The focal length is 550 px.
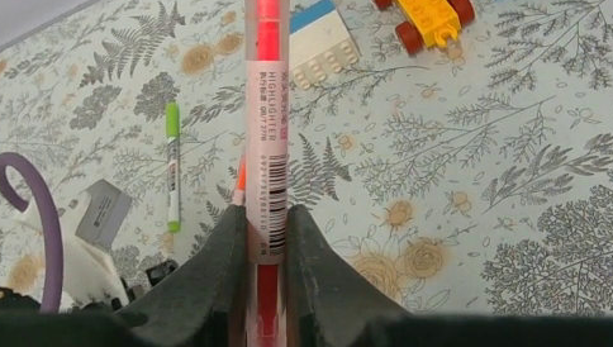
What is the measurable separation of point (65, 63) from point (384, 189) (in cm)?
46.8

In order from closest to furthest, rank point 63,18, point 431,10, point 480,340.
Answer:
point 480,340 < point 431,10 < point 63,18

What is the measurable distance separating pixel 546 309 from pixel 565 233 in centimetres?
5.2

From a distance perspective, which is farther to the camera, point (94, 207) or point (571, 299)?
point (571, 299)

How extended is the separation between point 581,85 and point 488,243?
0.452ft

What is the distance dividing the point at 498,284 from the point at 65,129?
49.2cm

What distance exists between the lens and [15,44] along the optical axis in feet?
2.449

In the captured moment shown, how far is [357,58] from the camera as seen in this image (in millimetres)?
495

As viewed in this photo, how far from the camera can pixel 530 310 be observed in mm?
361

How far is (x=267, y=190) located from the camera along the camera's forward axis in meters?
0.127

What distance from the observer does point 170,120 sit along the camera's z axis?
0.552 meters

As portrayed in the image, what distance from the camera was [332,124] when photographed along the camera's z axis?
0.480 meters

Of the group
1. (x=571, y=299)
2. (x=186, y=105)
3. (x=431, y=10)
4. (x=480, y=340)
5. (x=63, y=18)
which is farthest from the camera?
(x=63, y=18)

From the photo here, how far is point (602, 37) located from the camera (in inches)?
16.50

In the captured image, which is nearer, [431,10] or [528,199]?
[528,199]

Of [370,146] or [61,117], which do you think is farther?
[61,117]

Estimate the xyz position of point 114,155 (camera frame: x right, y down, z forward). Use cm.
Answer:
(-20.5, -2.0, 56.9)

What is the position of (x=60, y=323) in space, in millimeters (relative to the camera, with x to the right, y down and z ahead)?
(-15, 9, 33)

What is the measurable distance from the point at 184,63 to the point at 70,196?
188mm

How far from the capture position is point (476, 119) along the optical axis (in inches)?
16.90

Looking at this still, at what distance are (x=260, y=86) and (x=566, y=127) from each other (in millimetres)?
342

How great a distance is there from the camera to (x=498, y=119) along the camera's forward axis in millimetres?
423

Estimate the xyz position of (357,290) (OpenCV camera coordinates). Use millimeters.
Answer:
(8, 19, 89)
